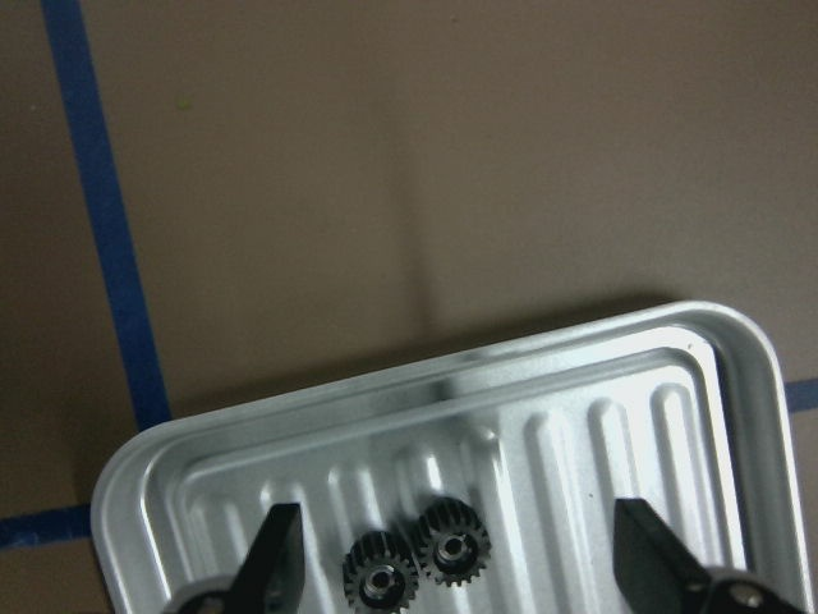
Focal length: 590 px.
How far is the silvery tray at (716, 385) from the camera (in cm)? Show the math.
Real span ≈ 19.7 cm
Opposite edges: (104, 471), (791, 454)
Span in the image = √((791 - 104)² + (471 - 454)²) = 687 px
Distance from the camera = focal length × real span / span in the image = 590 × 19.7 / 687 = 16.9 cm
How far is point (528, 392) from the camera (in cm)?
17.8
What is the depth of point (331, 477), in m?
0.176
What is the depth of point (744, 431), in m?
0.185
